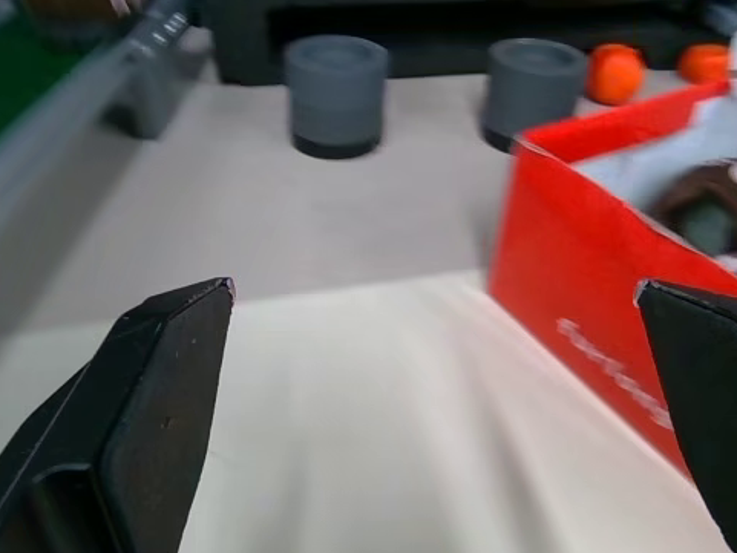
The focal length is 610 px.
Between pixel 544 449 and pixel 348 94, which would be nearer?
pixel 544 449

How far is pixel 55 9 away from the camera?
0.352 meters

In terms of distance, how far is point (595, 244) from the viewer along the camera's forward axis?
22.3 centimetres

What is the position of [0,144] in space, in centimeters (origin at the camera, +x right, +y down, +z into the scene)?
(-15.0, -5.4, 24.8)

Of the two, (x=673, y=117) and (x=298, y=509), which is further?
(x=673, y=117)

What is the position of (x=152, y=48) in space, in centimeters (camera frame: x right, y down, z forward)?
(-13.0, -13.8, 36.3)

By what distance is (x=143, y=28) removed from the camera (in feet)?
1.207

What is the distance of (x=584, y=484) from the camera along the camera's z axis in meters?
0.221

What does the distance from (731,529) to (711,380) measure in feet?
0.063

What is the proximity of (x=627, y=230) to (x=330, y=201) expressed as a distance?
0.619 ft

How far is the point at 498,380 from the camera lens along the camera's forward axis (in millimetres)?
257

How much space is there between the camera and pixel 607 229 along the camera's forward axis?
21.6 centimetres

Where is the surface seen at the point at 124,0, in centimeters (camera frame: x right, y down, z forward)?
(-14.9, -16.9, 36.7)

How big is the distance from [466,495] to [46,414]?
0.586ft

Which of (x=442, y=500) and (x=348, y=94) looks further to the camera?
(x=348, y=94)

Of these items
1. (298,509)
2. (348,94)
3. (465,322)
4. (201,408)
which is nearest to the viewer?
(201,408)

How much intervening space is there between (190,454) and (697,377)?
7.2 cm

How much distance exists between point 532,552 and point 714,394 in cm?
14.4

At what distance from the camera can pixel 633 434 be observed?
9.25 inches

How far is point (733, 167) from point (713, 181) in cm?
1.3

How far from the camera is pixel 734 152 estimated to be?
0.300m

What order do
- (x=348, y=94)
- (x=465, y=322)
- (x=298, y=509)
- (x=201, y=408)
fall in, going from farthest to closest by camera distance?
1. (x=348, y=94)
2. (x=465, y=322)
3. (x=298, y=509)
4. (x=201, y=408)

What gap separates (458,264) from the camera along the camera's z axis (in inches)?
12.35
